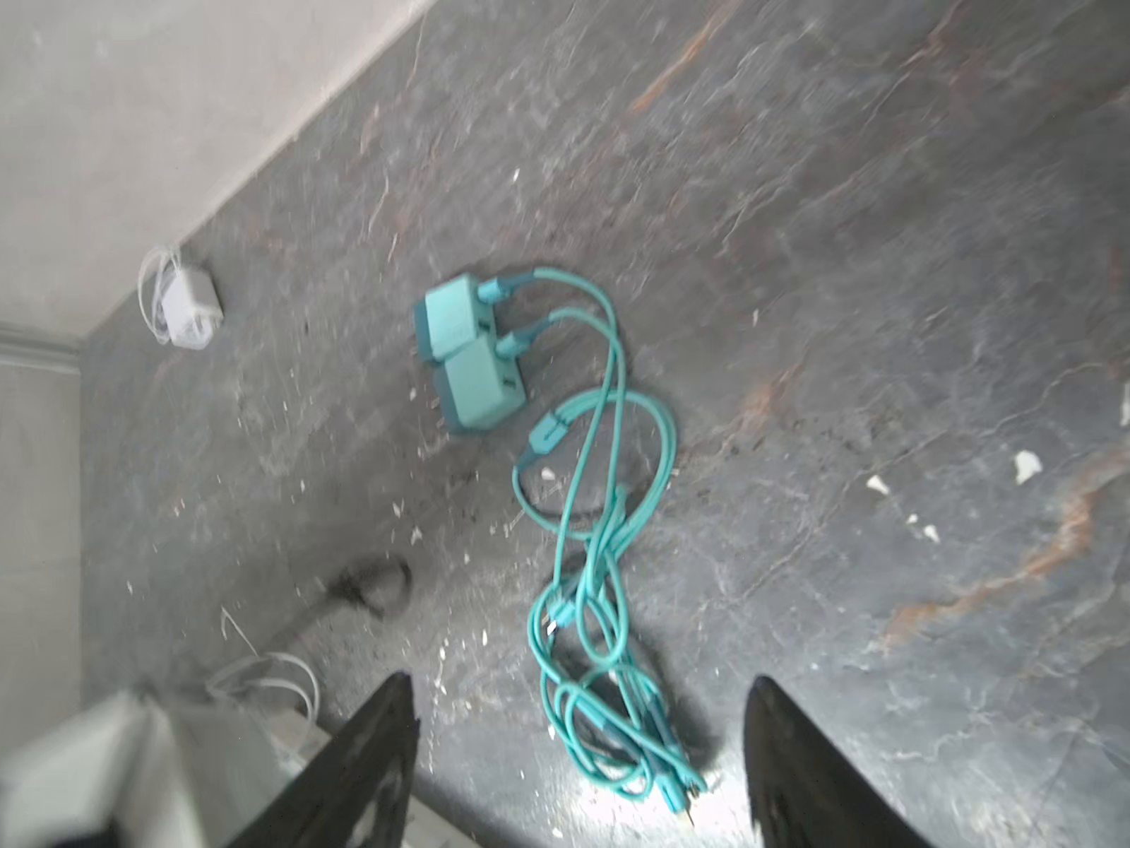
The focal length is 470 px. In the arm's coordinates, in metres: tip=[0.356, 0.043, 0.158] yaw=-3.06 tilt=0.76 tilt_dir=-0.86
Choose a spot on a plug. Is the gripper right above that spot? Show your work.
Plug: at (452, 316)
Spot straight below the gripper: (729, 574)
Gap right in the picture ≈ -0.150 m
Gap up in the picture ≈ 0.134 m
Picture right, in the arm's axes = (cos(yaw), sin(yaw)) = (cos(-3.06), sin(-3.06)) = (-0.997, -0.082)
Picture up, in the arm's axes = (-sin(yaw), cos(yaw)) = (0.082, -0.997)
Move = gap right · picture right + gap up · picture up = -0.150 · (-0.997, -0.082) + 0.134 · (0.082, -0.997) = (0.161, -0.121) m
Goal = tip + move = (0.356, 0.043) + (0.161, -0.121) = (0.517, -0.078) m
Distance to move = √(0.161² + (-0.121)²) = 0.201 m
Lined up (within 0.02 m)? 0.201 ≥ 0.02, so no
